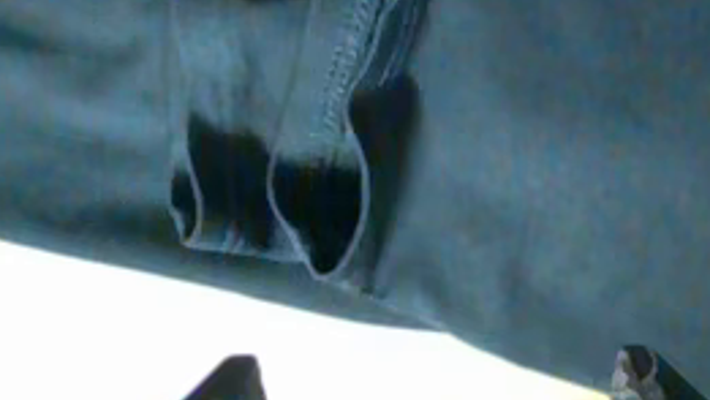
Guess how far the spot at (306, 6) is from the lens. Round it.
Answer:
Somewhere near 19 cm.
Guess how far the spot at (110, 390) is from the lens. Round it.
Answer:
Somewhere near 29 cm.
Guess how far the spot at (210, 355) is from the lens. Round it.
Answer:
Somewhere near 27 cm.
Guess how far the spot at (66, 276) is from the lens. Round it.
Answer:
Somewhere near 27 cm.
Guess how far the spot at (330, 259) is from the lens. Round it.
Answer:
Somewhere near 22 cm.
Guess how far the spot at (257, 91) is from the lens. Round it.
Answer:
Somewhere near 21 cm.
